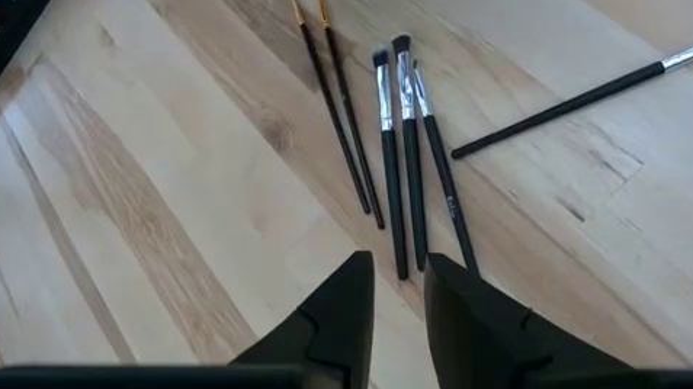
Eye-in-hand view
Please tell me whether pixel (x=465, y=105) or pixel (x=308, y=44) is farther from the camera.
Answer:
pixel (x=308, y=44)
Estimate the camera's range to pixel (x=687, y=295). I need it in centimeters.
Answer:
20.3 centimetres
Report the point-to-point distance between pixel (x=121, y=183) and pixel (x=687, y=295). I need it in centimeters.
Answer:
36.3 centimetres
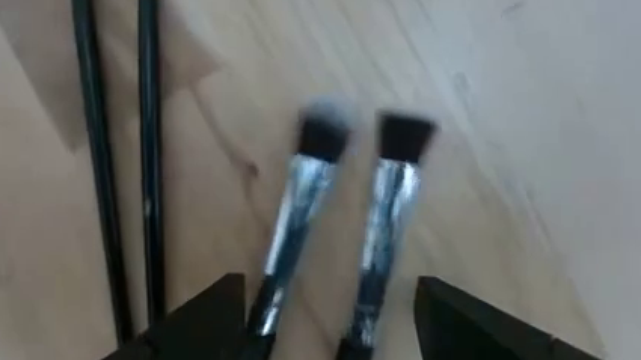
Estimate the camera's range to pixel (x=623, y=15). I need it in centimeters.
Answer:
11.1 centimetres
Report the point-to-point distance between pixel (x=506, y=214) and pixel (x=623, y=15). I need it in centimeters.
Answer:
4.8 centimetres
